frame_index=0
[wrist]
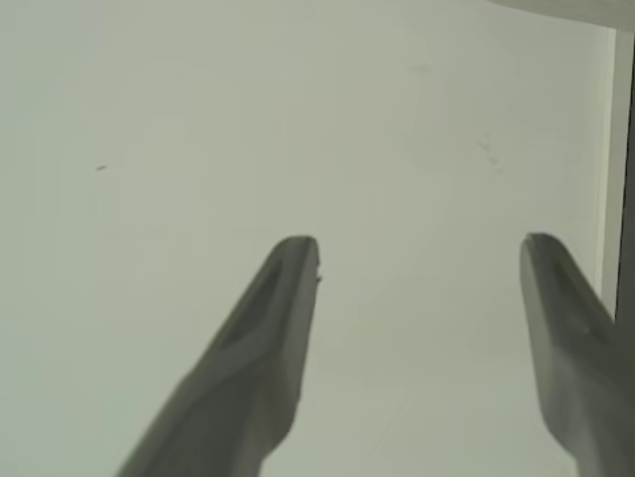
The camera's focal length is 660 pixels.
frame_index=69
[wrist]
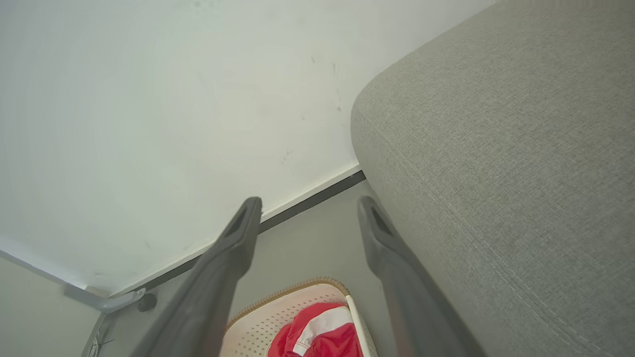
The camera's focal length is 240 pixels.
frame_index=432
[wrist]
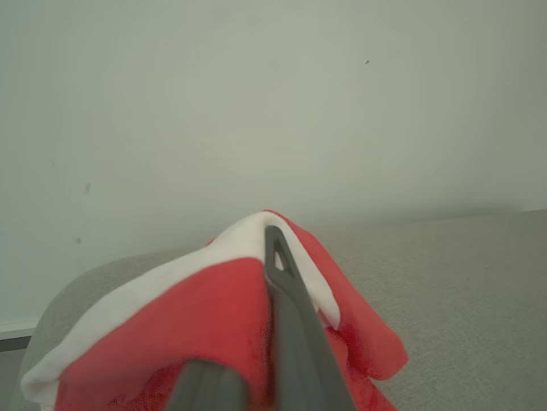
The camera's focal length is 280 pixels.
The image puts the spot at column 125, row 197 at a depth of 37.7 cm.
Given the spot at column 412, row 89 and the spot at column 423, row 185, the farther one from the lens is the spot at column 423, row 185.
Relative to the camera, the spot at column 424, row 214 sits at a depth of 54.1 cm.
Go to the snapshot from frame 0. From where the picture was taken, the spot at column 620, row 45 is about 61.6 cm away.
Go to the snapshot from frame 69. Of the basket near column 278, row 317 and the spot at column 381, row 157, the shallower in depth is the spot at column 381, row 157.
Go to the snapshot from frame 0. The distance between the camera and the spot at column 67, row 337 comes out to 73.0 cm.
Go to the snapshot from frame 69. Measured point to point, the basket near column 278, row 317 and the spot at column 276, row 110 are 47.9 cm apart.
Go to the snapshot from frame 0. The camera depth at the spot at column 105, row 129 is 64.1 cm.
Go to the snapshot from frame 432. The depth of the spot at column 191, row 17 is 29.2 cm.
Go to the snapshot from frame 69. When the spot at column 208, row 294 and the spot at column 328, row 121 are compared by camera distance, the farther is the spot at column 328, row 121.
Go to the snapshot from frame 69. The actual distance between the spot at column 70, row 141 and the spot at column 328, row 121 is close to 64.0 cm.
